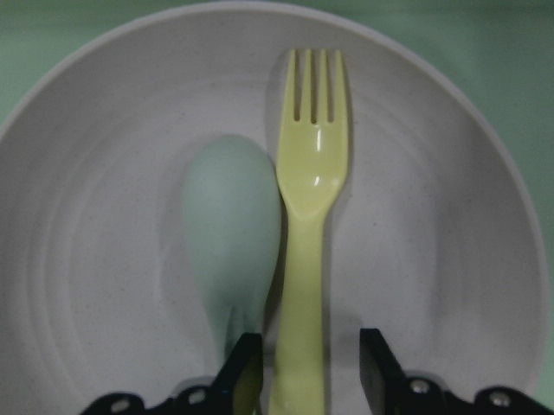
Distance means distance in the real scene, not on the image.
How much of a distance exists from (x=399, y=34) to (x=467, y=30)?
24 millimetres

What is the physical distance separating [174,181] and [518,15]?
0.139m

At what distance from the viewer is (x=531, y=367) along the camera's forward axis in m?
0.137

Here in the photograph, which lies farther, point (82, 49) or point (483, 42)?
point (483, 42)

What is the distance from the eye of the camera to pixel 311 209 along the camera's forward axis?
0.144 m

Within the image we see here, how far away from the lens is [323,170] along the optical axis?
0.470 ft

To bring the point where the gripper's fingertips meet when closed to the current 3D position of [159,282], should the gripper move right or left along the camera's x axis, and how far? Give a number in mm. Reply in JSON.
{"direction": "left", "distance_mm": 59}

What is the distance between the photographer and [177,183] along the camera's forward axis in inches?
6.01

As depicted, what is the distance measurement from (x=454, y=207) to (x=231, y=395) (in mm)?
97

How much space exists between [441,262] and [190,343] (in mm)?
103

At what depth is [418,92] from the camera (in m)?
0.131

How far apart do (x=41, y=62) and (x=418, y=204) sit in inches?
6.02

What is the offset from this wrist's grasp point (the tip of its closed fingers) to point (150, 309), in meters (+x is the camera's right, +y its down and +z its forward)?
(-0.063, -0.017, 0.000)

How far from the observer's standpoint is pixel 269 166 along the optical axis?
147 millimetres

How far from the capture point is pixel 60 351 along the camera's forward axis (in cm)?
16.1

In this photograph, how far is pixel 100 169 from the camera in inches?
5.91

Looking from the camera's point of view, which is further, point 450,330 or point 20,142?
point 450,330

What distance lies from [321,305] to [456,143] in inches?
2.92

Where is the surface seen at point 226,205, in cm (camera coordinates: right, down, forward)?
(-1.8, -0.1, 13.9)

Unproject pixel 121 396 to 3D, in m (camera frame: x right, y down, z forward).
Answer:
(-0.042, 0.051, 0.108)

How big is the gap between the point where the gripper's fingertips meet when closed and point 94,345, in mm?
87

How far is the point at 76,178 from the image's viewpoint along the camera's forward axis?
0.489 feet

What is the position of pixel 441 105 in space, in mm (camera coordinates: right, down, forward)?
(53, -33, 130)
